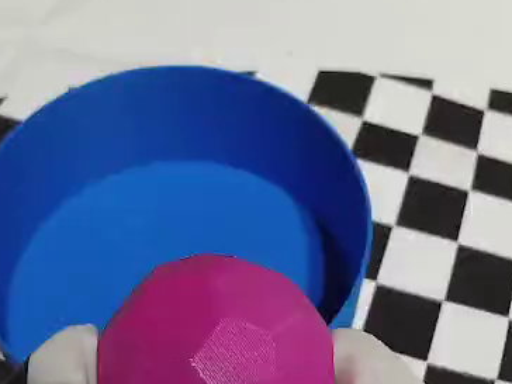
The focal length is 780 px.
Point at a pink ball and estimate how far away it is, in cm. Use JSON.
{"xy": [217, 353], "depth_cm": 11.1}
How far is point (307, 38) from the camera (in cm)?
27.7
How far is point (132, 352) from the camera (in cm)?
11.5
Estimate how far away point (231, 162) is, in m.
0.239
